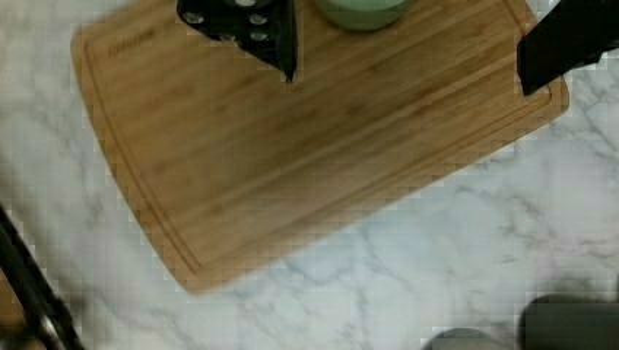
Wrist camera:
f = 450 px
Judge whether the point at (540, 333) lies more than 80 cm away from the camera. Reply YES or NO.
NO
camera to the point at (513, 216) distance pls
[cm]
42.4 cm
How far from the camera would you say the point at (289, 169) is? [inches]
16.6 in
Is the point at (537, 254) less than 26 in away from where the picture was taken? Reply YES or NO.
YES
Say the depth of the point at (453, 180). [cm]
42.8 cm
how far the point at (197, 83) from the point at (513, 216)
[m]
0.323 m
